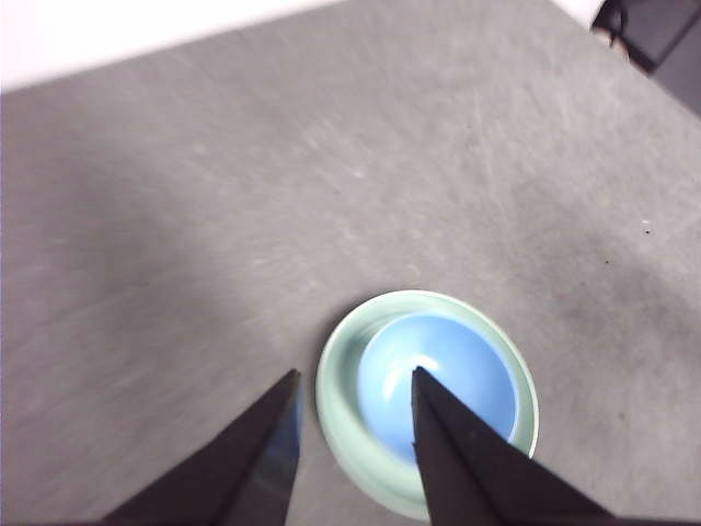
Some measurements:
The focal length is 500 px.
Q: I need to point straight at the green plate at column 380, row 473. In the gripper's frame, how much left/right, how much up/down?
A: right: 1.7 cm and down: 23.5 cm
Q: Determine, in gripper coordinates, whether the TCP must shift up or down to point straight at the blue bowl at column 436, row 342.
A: down
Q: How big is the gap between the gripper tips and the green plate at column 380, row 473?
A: 32.1 cm
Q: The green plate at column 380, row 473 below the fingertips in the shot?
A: yes
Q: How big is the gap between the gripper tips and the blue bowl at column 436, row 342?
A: 34.4 cm
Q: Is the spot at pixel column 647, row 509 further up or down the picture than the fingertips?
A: down
